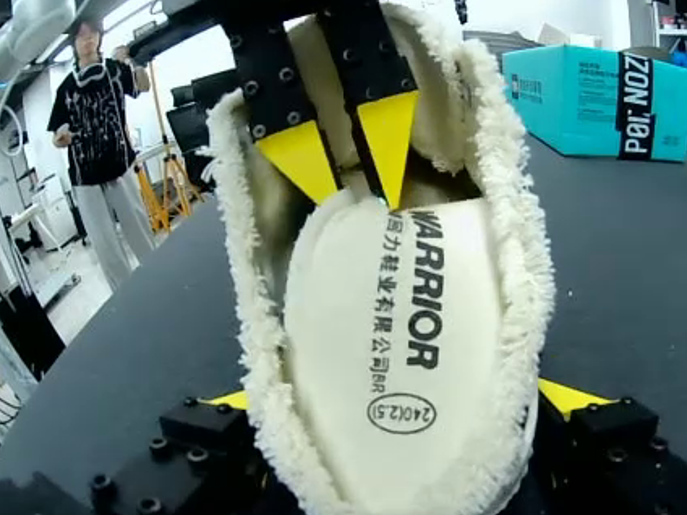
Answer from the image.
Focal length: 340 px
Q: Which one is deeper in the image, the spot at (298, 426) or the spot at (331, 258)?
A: the spot at (331, 258)
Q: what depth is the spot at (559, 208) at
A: approx. 9.0 inches
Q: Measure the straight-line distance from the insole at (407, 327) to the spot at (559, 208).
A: approx. 8.7 inches
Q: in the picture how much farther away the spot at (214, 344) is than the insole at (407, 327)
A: approx. 3.4 inches
